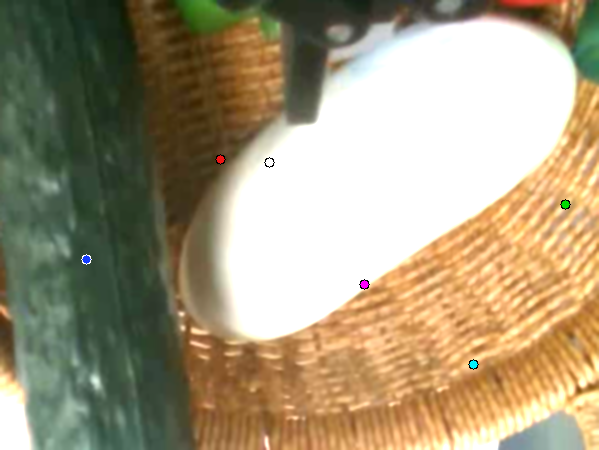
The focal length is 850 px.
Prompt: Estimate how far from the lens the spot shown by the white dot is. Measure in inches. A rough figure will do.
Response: Around 9 inches.

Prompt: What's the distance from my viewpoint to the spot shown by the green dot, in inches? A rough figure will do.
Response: Around 11 inches.

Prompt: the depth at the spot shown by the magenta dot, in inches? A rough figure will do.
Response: Around 10 inches.

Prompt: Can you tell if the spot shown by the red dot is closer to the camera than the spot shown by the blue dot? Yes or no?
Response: No.

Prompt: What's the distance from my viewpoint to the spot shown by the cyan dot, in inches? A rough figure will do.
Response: Around 10 inches.

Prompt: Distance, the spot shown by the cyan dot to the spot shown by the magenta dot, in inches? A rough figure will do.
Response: Around 2 inches.

